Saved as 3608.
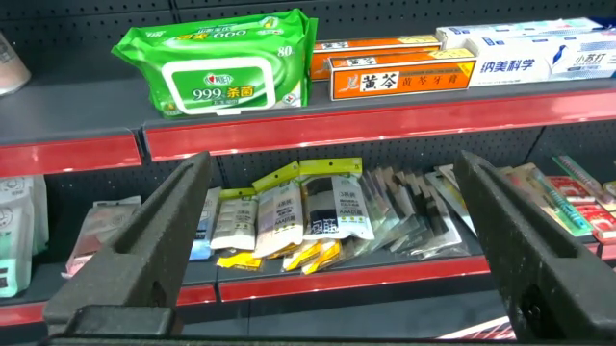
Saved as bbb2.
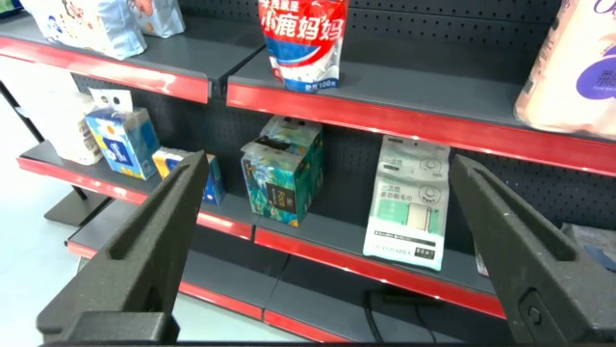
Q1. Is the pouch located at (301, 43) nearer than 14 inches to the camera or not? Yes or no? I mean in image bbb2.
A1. no

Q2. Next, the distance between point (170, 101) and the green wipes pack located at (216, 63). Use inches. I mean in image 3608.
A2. about 3 inches

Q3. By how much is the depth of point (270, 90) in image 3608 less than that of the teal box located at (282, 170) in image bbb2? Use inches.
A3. 11 inches

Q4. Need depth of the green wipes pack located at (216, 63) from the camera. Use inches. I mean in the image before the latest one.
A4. about 13 inches

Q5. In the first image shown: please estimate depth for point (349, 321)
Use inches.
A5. about 38 inches

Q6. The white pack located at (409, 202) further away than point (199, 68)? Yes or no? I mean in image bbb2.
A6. yes

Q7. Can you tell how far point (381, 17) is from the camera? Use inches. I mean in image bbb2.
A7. about 25 inches

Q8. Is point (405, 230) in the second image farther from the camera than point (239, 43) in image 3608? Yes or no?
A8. yes

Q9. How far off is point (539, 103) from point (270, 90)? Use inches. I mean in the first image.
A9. about 14 inches

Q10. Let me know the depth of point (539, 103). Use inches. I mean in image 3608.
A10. about 17 inches

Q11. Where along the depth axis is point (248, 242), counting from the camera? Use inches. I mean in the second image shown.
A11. about 44 inches

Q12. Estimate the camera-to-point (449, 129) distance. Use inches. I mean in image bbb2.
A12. about 18 inches

